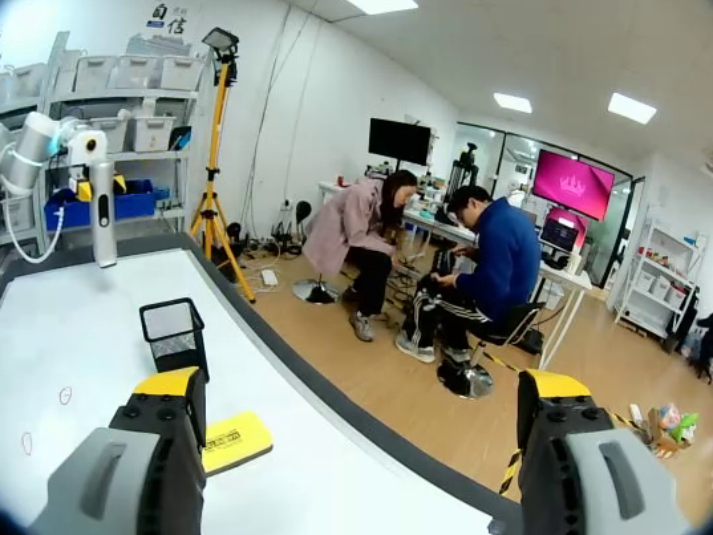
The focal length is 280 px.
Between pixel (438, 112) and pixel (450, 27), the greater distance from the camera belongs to pixel (438, 112).
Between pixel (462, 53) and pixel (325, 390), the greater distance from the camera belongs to pixel (462, 53).
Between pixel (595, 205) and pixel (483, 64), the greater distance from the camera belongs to pixel (483, 64).
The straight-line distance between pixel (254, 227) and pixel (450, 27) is 302cm.
